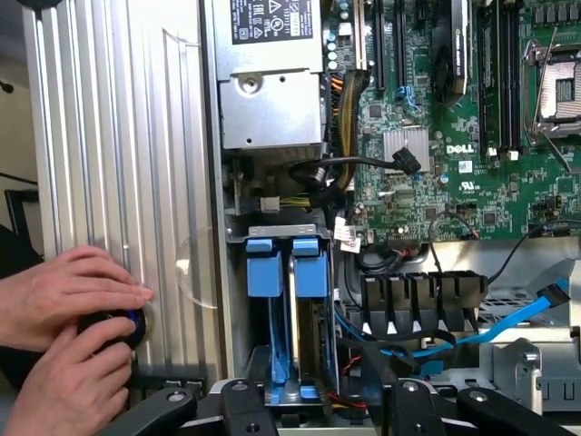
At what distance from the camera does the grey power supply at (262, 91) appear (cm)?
About 22.4cm.
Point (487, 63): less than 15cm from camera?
No.
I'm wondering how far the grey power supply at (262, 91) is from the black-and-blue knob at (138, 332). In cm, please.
About 30.2cm.
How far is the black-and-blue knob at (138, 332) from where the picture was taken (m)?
About 0.390m.
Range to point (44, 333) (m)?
About 0.356m.
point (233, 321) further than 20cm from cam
Yes.
